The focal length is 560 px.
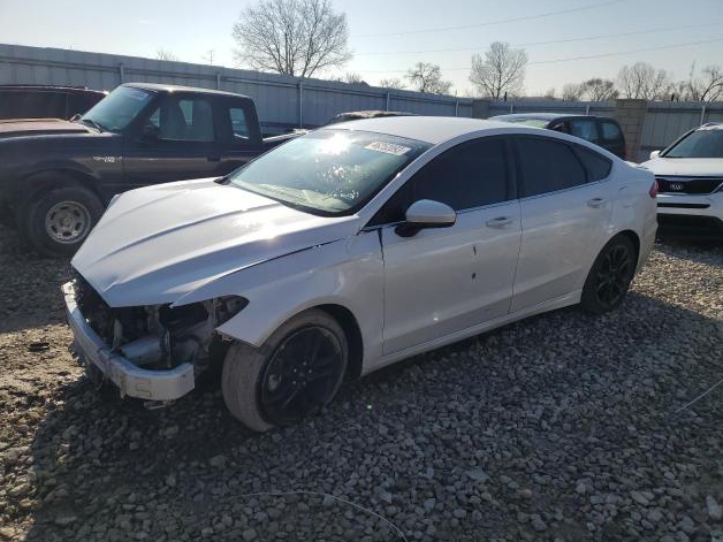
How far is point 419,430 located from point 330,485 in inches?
26.8

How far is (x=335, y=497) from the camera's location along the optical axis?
2665 mm

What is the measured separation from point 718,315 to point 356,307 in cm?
399

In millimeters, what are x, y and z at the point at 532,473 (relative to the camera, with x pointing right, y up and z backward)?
(881, -1044, -2909)

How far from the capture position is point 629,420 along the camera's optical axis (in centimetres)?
345

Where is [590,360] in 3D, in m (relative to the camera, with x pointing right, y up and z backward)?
(1.71, -0.67, -4.23)

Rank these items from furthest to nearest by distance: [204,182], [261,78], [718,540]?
[261,78], [204,182], [718,540]

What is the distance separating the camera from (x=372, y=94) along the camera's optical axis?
19238 mm

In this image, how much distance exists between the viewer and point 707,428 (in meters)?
3.41

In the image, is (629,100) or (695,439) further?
(629,100)

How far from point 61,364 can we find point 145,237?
1258mm

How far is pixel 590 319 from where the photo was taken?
196 inches

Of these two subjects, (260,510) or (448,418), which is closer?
(260,510)

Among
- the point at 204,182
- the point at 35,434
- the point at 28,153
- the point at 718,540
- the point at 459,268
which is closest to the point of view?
the point at 718,540

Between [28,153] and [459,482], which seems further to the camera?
[28,153]

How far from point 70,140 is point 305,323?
442 centimetres

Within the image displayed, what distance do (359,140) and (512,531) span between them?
2.60 metres

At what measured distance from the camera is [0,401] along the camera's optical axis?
326 cm

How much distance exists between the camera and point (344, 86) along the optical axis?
18.5 m

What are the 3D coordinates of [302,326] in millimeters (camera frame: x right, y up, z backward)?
(-311, -290, -2959)

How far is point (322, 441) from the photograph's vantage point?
3.08 m

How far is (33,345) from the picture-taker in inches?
157

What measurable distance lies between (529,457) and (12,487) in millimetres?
2569
